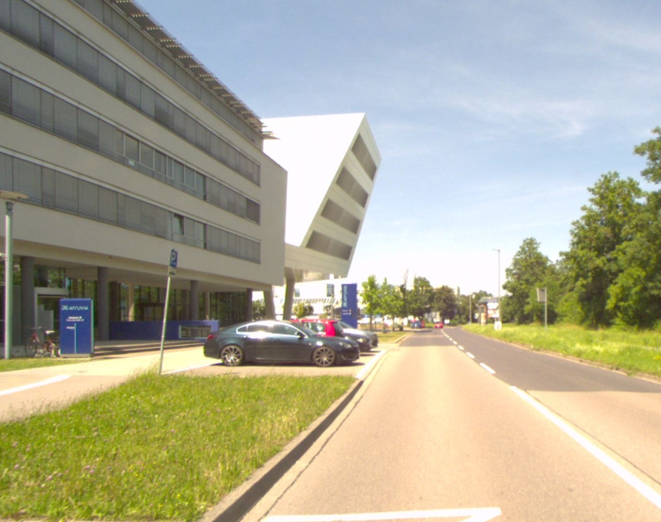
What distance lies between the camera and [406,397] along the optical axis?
9954mm

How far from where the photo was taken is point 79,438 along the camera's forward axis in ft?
21.9

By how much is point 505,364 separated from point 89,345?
1402 cm

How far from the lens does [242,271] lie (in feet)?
135

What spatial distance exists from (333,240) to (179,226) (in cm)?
3183

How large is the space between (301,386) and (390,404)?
2.26 m

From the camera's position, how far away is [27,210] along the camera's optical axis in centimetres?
2409

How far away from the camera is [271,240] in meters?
46.7

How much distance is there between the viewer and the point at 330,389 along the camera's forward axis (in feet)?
34.1

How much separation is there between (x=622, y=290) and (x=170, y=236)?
37.6 m

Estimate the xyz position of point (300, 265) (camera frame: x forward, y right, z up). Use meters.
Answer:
(60.12, -2.80, -0.69)

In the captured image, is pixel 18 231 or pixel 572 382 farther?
pixel 18 231

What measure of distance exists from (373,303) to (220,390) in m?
30.7

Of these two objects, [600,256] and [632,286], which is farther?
[600,256]

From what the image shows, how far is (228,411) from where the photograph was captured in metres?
8.34

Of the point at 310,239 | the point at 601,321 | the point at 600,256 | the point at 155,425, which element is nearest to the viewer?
the point at 155,425

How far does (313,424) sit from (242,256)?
35050mm

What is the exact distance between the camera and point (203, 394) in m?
9.85

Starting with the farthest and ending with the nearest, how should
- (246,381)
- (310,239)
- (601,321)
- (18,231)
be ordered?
1. (310,239)
2. (601,321)
3. (18,231)
4. (246,381)

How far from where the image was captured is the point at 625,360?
41.7 ft

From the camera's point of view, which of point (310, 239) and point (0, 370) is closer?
point (0, 370)

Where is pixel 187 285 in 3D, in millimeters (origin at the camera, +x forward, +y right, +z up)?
(42643, -10548, -2214)

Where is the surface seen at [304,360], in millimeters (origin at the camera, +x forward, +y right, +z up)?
(15442, -670, -3066)
